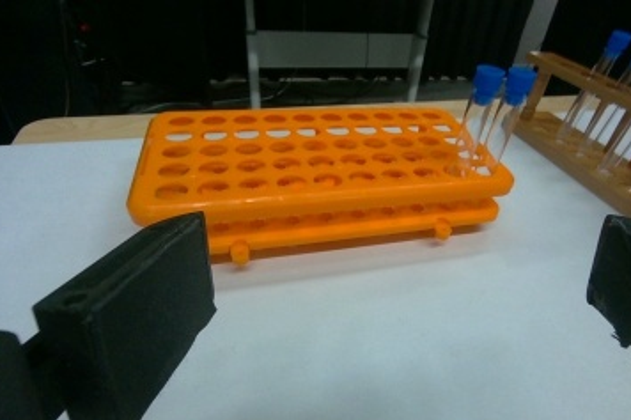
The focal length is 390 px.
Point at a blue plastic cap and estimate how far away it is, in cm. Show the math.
Pixel: (490, 75)
Opposite edges: (480, 102), (493, 65)
Span in pixels = √((493 - 480)² + (102 - 65)²) = 39 px
Real span ≈ 2.2 cm
Depth = focal length × real span / span in pixels = 390 × 2.2 / 39 = 22.0 cm
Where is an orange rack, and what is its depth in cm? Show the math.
Pixel: (296, 176)
Opposite edges: (131, 188), (510, 181)
Span in pixels = √((510 - 131)² + (188 - 181)²) = 379 px
Real span ≈ 23.8 cm
Depth = focal length × real span / span in pixels = 390 × 23.8 / 379 = 24.5 cm
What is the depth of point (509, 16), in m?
2.390
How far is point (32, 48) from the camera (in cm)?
106.7
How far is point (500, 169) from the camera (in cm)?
27.6
